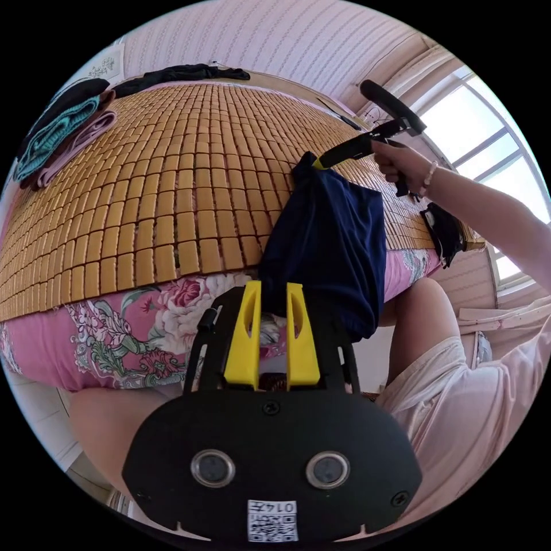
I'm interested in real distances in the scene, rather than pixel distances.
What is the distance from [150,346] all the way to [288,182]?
33.0 centimetres

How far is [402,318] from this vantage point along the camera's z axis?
404mm

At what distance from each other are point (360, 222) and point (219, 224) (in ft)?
0.84

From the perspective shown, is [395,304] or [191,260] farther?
[395,304]

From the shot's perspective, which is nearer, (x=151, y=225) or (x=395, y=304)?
(x=151, y=225)

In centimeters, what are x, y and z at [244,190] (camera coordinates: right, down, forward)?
(-5.3, -14.2, 22.9)

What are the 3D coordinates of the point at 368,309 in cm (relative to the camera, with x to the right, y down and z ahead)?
(14.1, 4.6, 22.8)

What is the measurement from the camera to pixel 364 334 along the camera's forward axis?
0.24 metres

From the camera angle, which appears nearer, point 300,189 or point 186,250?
point 186,250

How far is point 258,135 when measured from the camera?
0.946ft

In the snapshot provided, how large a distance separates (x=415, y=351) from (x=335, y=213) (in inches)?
15.08

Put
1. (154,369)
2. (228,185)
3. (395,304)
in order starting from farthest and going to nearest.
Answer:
1. (395,304)
2. (228,185)
3. (154,369)

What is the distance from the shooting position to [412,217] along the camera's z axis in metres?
0.54

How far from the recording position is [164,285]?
0.15 m

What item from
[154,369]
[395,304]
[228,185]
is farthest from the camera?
[395,304]

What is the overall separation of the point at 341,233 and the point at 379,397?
1.255 feet

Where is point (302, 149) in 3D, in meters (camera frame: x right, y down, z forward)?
(0.063, -0.348, 0.344)

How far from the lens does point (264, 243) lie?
216mm

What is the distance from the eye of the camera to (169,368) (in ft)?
0.48

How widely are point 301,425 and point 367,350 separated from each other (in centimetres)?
126.2

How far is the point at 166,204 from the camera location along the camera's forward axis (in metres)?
0.17

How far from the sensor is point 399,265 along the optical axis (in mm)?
360

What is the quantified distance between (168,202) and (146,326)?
0.16 metres
